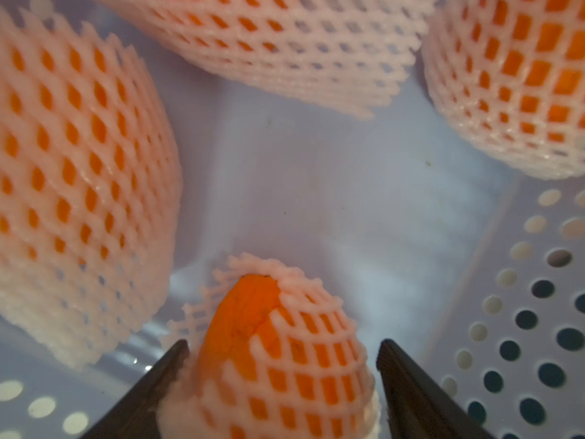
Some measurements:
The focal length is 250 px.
Of the spot at pixel (531, 251) and the spot at pixel (51, 151), the camera is farther from the spot at pixel (531, 251).
Of the spot at pixel (90, 381) and the spot at pixel (388, 56), the camera is farther from the spot at pixel (90, 381).
Of the spot at pixel (308, 131) and the spot at pixel (213, 59), the camera is farther from the spot at pixel (308, 131).
The distance from the spot at pixel (213, 59) to the spot at pixel (531, 251) is 6.6 inches.
The spot at pixel (331, 76) sits 3.9 inches from the camera.
The estimated distance from the spot at pixel (331, 76) to the spot at pixel (51, 151) is 3.8 inches.
